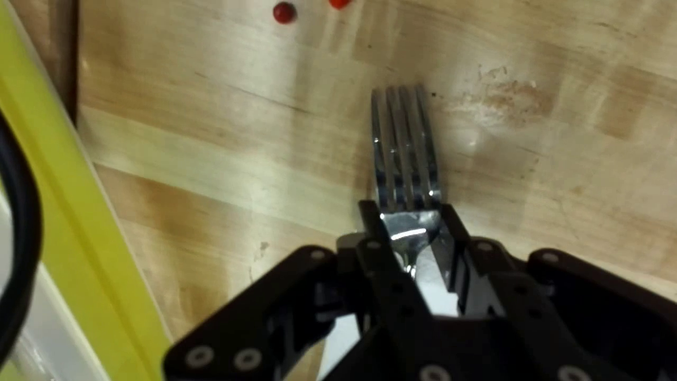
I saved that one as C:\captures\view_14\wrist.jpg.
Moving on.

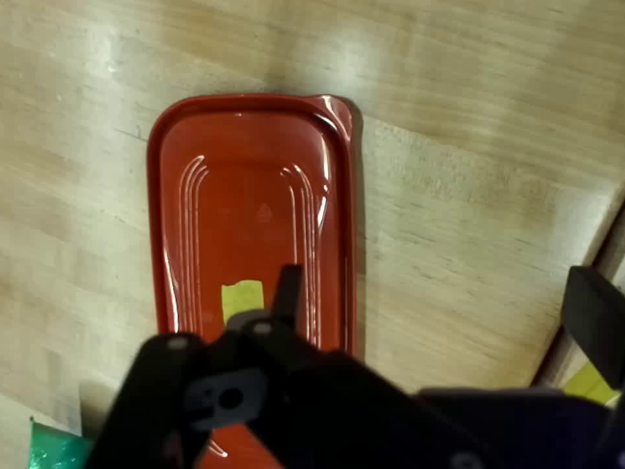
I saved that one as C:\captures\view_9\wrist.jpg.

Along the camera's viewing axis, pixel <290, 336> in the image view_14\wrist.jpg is 10.7 centimeters out.
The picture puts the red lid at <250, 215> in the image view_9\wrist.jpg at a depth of 25.6 centimeters.
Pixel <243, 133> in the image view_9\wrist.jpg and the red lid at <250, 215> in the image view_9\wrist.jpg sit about 4.2 centimeters from each other.
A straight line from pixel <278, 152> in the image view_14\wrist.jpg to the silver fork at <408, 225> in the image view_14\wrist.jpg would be 6.6 centimeters long.
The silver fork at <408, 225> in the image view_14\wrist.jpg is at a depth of 16.0 centimeters.
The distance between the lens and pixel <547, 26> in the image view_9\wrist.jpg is 20.3 centimeters.
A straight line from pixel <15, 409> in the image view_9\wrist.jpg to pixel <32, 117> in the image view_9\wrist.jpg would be 21.1 centimeters long.
